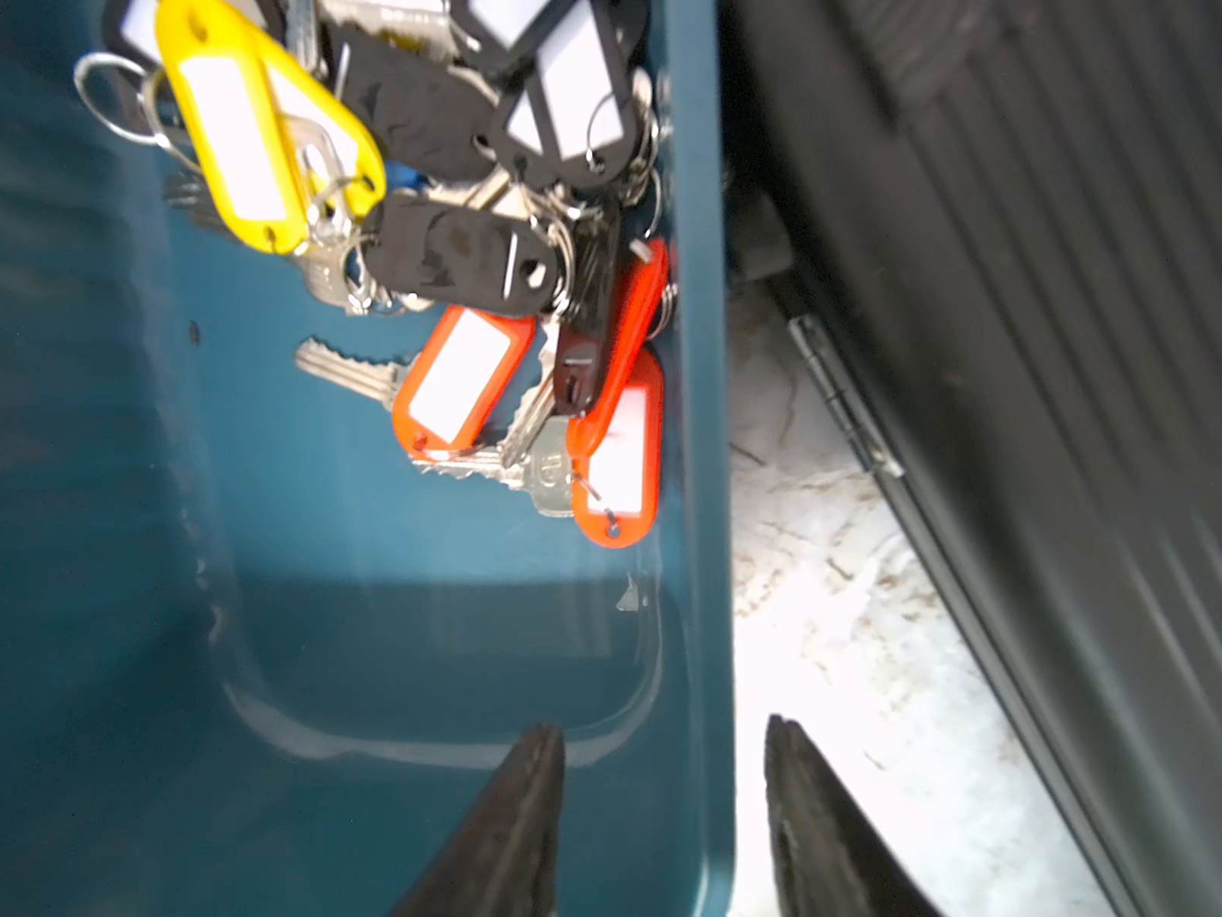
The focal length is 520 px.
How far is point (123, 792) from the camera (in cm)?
12.4
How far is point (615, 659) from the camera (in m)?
0.148
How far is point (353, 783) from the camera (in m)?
0.149
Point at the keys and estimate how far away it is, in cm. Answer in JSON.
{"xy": [434, 238], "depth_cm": 12.1}
